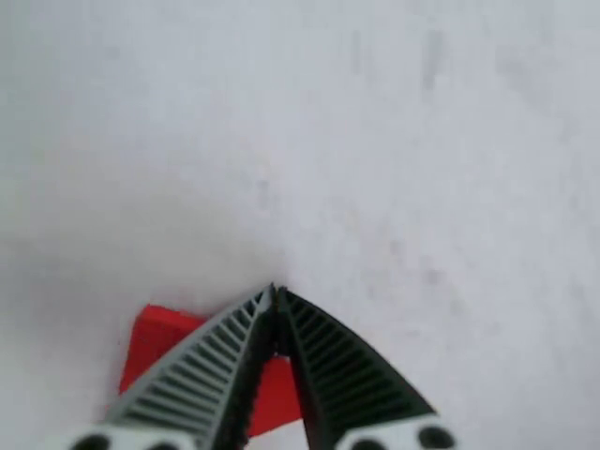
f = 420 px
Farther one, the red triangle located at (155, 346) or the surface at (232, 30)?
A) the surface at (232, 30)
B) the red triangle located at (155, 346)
B)
